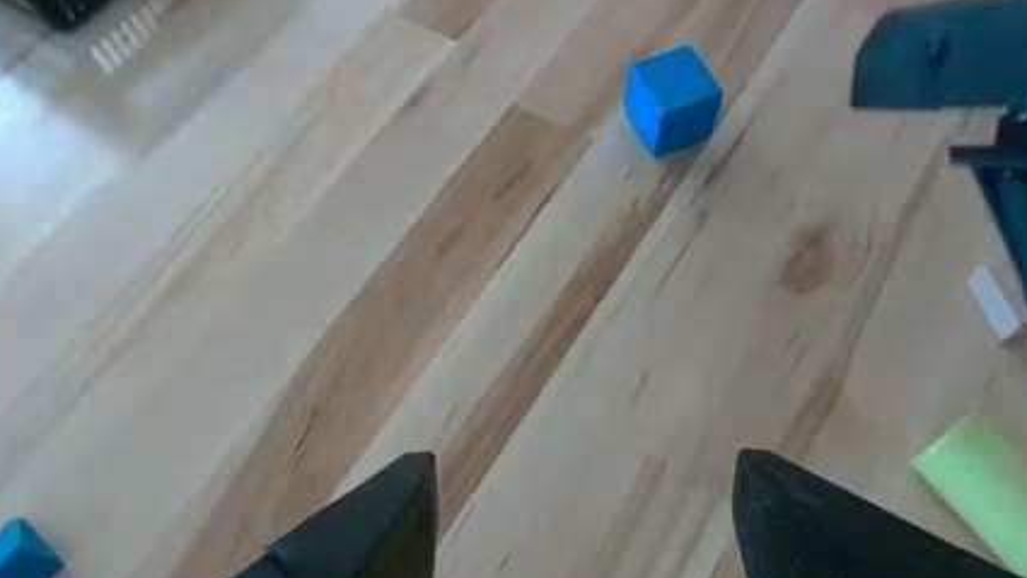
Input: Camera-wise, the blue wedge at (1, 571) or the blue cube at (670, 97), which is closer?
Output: blue wedge
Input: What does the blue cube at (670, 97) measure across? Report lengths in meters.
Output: 0.043
